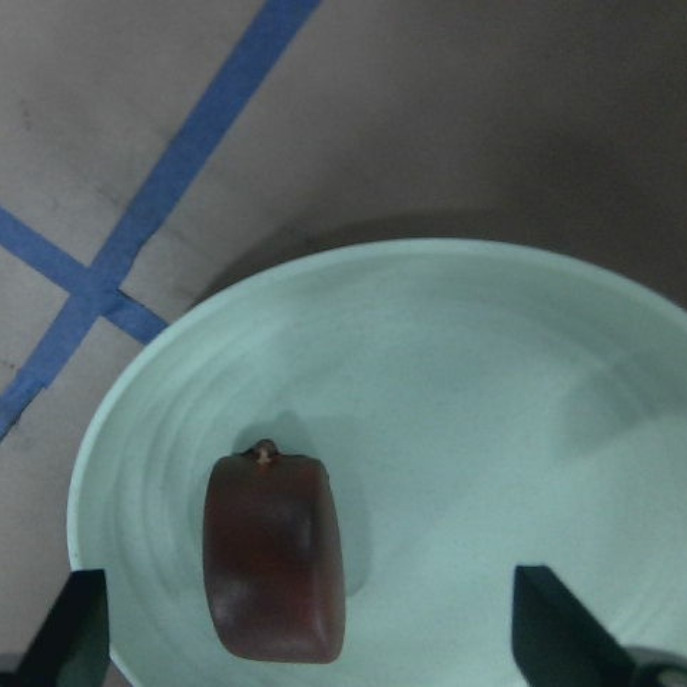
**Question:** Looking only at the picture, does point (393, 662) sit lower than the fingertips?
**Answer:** Yes

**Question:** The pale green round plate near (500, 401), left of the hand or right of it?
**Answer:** Right

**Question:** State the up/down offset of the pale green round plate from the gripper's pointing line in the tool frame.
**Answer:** Up by 3.9 centimetres

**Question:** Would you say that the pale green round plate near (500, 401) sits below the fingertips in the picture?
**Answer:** No

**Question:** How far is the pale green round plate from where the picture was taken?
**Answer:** 18.6 centimetres

